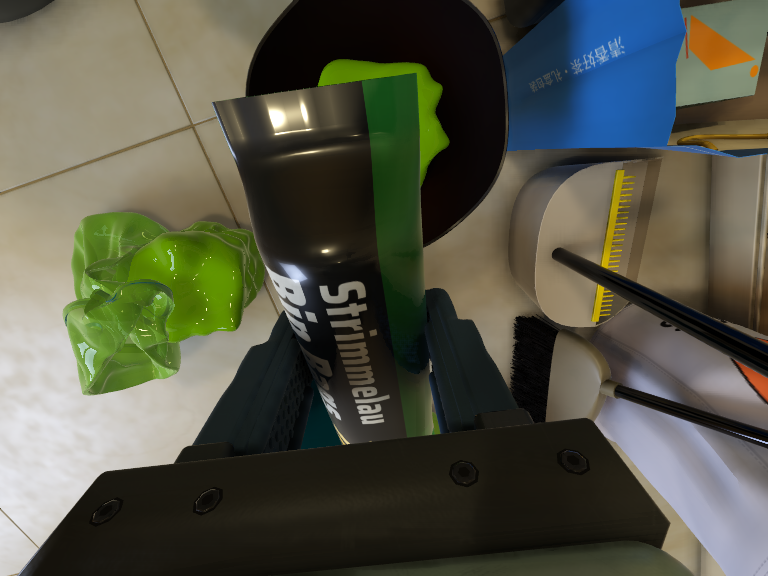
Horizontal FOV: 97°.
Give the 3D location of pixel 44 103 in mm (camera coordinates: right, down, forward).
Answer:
(-511, -278, 509)

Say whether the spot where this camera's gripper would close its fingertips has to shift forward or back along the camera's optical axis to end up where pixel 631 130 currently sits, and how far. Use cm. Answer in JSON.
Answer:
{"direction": "forward", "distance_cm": 12.5}

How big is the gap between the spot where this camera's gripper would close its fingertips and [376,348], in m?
0.049

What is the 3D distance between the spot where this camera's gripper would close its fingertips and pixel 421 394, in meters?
0.038

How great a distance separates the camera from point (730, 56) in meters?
0.344

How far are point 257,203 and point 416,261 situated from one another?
4.7 cm

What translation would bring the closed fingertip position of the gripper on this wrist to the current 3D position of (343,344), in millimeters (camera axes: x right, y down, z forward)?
(-5, 1, -51)

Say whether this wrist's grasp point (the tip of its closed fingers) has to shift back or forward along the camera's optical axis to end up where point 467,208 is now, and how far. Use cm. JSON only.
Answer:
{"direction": "forward", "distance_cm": 19.3}

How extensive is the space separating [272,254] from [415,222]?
0.127 feet

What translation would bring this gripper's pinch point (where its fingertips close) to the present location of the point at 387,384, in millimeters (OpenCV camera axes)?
(8, 17, -36)

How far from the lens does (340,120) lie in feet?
0.290

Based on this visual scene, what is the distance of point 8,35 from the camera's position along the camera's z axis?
1.572ft

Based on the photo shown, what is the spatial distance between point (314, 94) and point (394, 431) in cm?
12.2

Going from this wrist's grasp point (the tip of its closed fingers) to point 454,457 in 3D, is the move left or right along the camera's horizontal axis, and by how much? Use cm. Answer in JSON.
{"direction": "right", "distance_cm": 1.9}

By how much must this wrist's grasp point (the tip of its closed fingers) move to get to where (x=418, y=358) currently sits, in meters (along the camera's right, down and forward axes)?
(0.020, 0.009, -0.031)

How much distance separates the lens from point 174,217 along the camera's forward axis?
1.869ft

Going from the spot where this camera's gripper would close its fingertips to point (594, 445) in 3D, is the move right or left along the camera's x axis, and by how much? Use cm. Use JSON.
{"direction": "right", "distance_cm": 4.3}

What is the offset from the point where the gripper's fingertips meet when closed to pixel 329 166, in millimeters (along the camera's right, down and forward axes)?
(-8, -49, -61)

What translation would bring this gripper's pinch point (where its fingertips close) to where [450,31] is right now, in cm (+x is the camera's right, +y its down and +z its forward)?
(7.0, -26.0, 16.9)

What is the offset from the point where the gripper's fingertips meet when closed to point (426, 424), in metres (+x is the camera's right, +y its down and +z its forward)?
(0.027, 0.046, 0.003)
